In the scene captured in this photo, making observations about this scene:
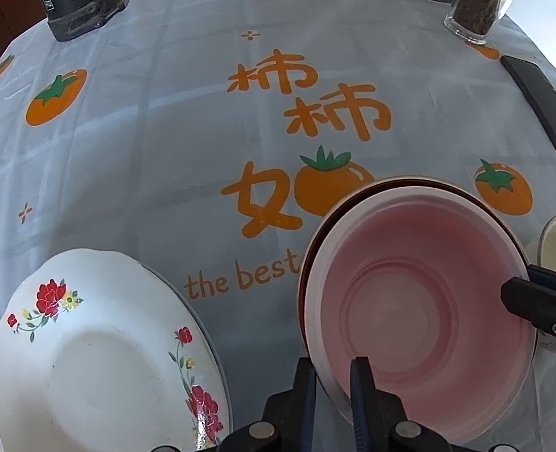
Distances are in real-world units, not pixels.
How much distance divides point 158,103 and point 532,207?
342 mm

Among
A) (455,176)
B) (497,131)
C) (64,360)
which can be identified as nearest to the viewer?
(64,360)

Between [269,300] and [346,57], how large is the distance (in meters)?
0.242

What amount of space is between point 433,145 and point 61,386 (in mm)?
327

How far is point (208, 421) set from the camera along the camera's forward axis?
13.0 centimetres

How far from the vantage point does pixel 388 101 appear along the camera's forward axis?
0.257 m

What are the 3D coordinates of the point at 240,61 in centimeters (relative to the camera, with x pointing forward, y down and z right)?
(28.2, -16.0, -4.1)

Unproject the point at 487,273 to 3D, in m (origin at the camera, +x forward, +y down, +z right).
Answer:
(0.140, 0.021, 0.108)

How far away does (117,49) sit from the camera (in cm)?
31.7

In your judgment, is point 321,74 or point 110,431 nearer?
point 110,431

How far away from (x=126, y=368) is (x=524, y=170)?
0.351 metres

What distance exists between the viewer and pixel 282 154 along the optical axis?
233 mm

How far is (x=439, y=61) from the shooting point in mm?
288

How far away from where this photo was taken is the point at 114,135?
25.4 centimetres

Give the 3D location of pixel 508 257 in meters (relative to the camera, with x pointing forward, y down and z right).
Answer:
(0.129, 0.011, 0.113)

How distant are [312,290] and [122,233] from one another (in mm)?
158

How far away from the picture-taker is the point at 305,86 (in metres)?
0.264

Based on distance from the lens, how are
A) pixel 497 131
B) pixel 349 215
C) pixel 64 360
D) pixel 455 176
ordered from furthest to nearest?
pixel 497 131, pixel 455 176, pixel 64 360, pixel 349 215

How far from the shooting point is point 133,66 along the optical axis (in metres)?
0.295

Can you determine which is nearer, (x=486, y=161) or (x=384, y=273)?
(x=384, y=273)

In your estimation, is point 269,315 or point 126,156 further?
point 126,156

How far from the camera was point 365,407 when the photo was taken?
0.259 ft

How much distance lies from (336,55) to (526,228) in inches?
9.32
